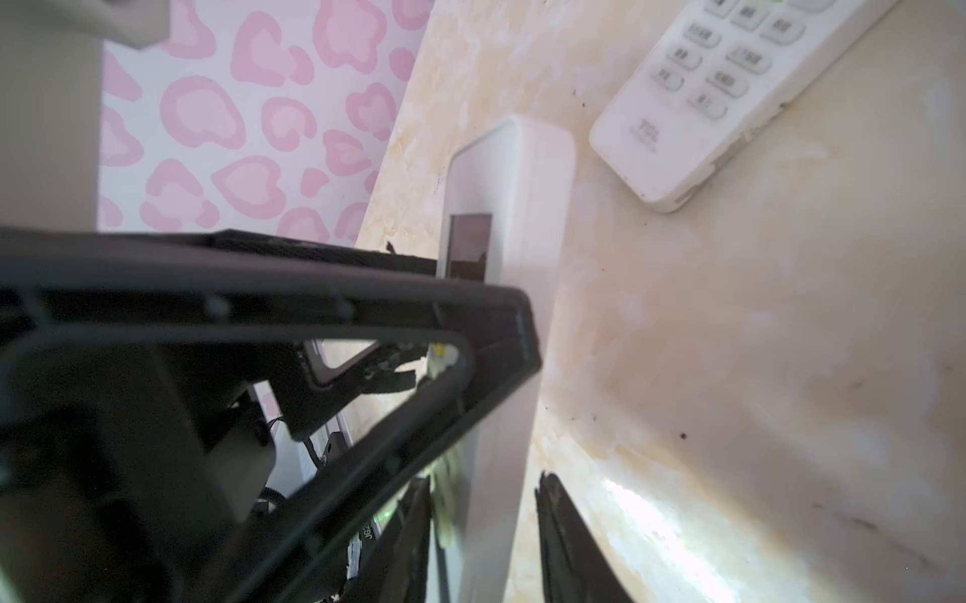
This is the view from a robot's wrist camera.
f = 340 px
end-effector offset to the white remote @ [736, 57]: 9.3 cm right, then 10.6 cm up, then 8.2 cm forward
